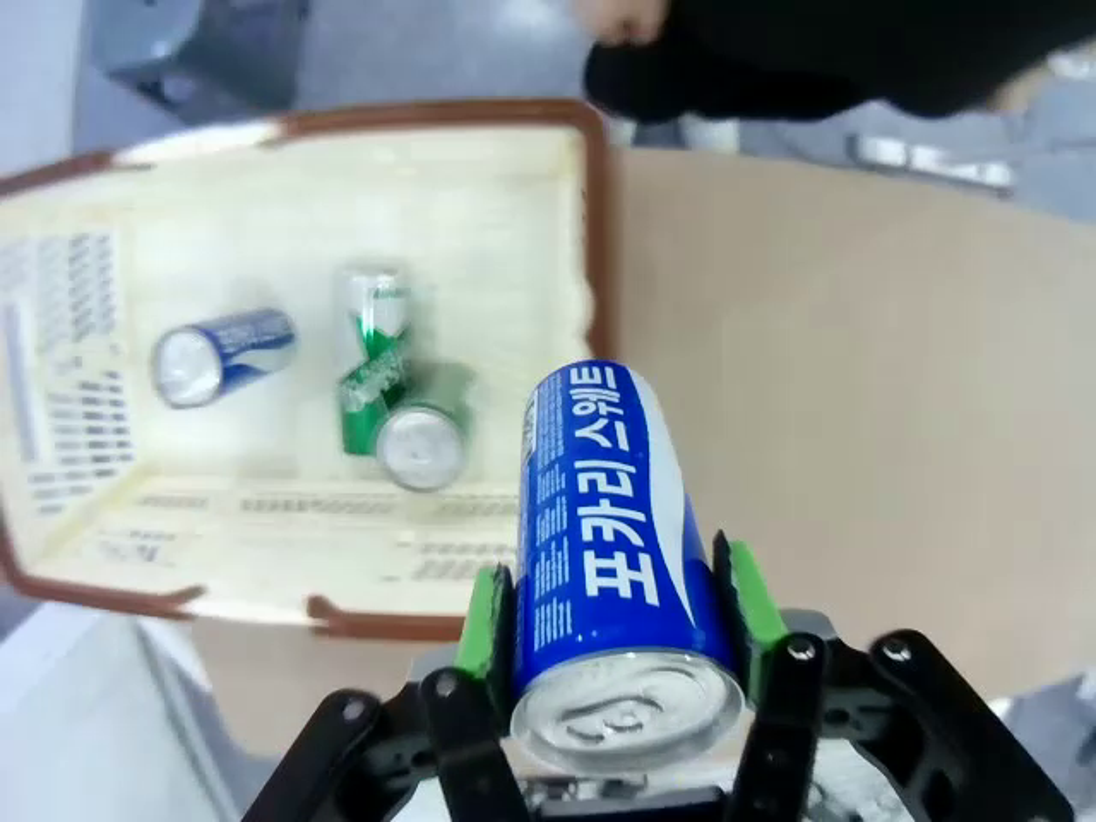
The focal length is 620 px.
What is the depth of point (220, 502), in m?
0.42
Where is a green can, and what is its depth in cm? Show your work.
Position in the image: (423, 435)
Edge pixels: (385, 424), (470, 428)
Span in pixels = √((470 - 385)² + (428 - 424)²) = 85 px
Actual span ≈ 4.8 cm
Depth = focal length · actual span / span in pixels = 620 · 4.8 / 85 = 35.0 cm
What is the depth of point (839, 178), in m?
0.43
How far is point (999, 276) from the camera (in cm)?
45.3
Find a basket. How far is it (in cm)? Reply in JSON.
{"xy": [226, 509], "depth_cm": 41.5}
